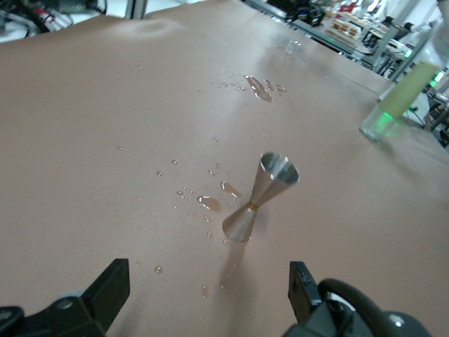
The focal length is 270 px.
Q1. Which way must you shift to be aligned with the metal hourglass-shaped jigger: left or right? Return JSON.
A1. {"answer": "right"}

Q2. how far is the metal hourglass-shaped jigger off the gripper line vertically in the hand cam
[centimetres] Round it. Return JSON. Positive means down.
A2. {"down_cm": -2}

